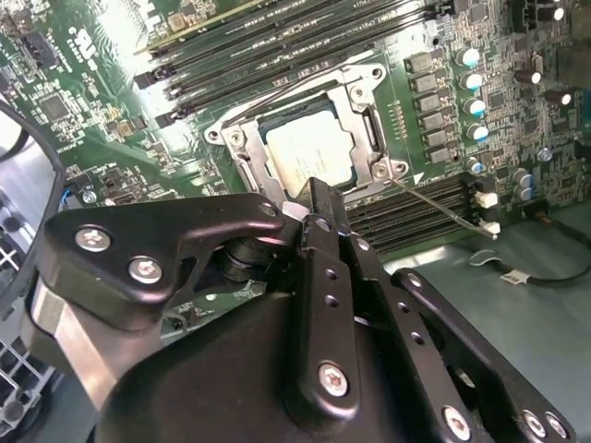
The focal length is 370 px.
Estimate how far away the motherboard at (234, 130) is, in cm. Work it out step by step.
True size ~ 30.8 cm
Edge pixels: (44, 130), (584, 130)
Apparent size = 584 - 44 = 540 px
Depth = focal length * true size / apparent size = 370 * 30.8 / 540 = 21.1 cm
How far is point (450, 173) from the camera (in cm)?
22.0
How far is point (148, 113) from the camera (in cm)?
20.1
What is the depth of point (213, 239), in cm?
9.4
